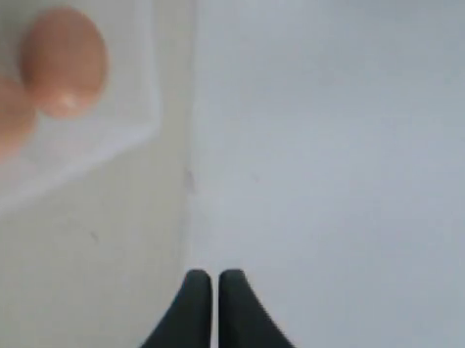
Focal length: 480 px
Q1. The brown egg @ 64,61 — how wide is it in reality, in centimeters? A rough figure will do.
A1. 4

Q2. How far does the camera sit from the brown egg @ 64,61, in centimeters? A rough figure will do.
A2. 25

